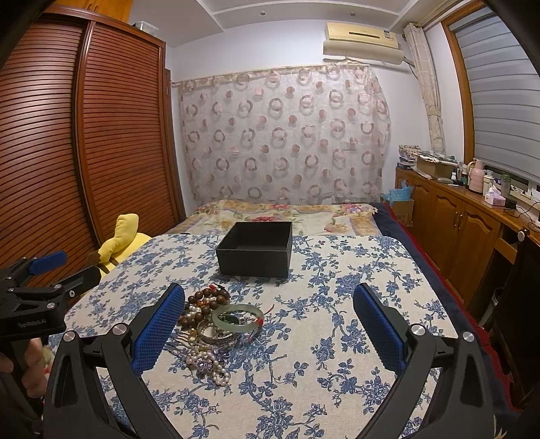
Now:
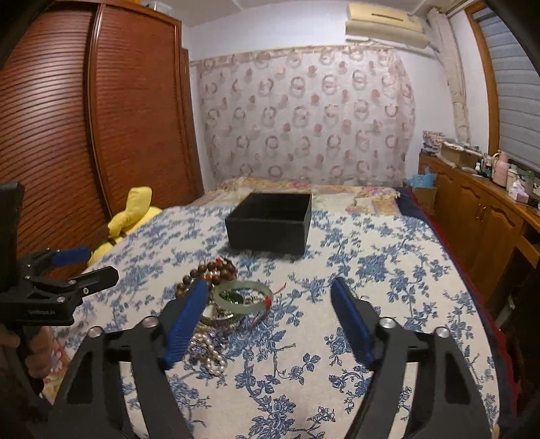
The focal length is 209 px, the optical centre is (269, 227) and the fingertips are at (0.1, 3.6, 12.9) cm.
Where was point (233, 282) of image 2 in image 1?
[227, 306]
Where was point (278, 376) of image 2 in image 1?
[274, 381]
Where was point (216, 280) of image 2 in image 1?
[214, 305]
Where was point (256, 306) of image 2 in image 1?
[250, 326]
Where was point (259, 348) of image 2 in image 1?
[256, 360]
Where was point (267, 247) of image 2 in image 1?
[254, 272]
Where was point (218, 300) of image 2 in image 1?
[217, 322]
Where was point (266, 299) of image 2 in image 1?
[258, 319]
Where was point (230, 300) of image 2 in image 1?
[227, 321]
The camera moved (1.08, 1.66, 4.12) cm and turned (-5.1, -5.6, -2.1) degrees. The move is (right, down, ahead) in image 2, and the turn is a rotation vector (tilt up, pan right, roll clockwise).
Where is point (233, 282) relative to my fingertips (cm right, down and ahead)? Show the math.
Same point in image 1: (227, 306)
Lens distortion: too large to triangulate
Estimated depth ≈ 26.3 cm
Right of the camera ≈ -4.7 cm
Down from the camera ≈ 7.1 cm
Offset = (right, down, depth) - fingertips = (-4.7, 7.1, 26.3) - (0.1, 3.6, 12.9) = (-4.8, 3.5, 13.4) cm
Between the fingers? no
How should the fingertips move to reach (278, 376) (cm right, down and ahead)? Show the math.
Same point in image 1: (274, 381)
Lens distortion: too large to triangulate
Estimated depth ≈ 15.9 cm
Right of the camera ≈ 0.9 cm
Down from the camera ≈ 13.9 cm
Offset = (right, down, depth) - fingertips = (0.9, 13.9, 15.9) - (0.1, 3.6, 12.9) = (0.8, 10.3, 3.0) cm
Between the fingers? no
